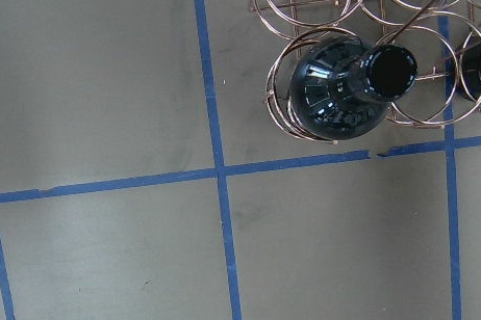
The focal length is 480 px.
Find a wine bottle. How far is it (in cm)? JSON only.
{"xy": [346, 83], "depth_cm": 28.5}
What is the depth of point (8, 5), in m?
0.473
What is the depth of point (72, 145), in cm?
49.4
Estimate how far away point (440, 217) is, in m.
0.506
